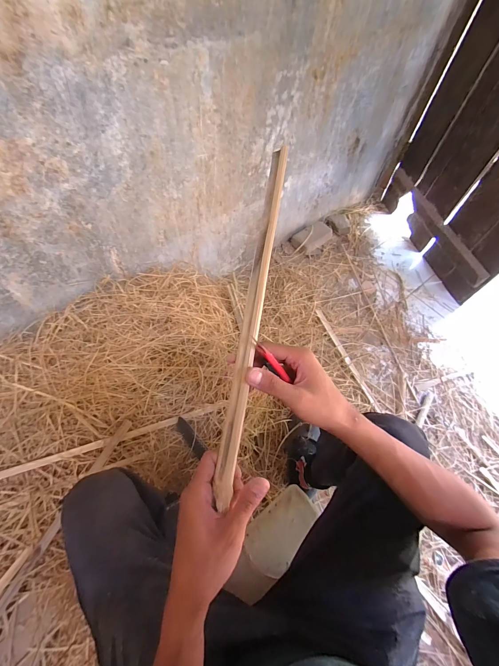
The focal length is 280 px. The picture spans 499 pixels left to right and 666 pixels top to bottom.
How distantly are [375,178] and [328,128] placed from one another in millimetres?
623

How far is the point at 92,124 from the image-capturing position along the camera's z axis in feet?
1.940

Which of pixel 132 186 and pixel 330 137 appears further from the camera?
pixel 330 137

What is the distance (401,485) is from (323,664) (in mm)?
278

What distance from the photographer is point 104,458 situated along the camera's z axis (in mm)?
776

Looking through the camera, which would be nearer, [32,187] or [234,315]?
[32,187]

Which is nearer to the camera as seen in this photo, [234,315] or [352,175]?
[234,315]

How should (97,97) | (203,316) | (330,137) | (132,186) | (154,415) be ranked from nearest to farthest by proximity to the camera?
(97,97)
(132,186)
(154,415)
(203,316)
(330,137)

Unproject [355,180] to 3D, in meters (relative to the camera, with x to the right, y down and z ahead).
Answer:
(0.537, -0.774, 1.417)

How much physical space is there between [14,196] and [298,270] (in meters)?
1.014

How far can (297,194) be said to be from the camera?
1.203 meters

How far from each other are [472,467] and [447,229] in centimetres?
100.1

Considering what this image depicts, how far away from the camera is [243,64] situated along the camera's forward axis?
2.319ft

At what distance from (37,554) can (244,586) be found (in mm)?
520

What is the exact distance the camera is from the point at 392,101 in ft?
3.794

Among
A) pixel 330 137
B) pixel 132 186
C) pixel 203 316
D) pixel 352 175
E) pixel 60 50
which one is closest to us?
pixel 60 50

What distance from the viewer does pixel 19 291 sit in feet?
2.422

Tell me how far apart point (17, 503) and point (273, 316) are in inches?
37.14

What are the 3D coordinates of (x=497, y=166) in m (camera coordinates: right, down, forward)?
(0.936, -0.628, 1.054)

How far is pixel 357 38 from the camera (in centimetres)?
85.0

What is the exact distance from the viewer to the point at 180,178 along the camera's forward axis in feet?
2.653

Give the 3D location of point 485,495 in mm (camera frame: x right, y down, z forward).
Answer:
(731, 502, 864)

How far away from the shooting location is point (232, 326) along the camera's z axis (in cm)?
100.8
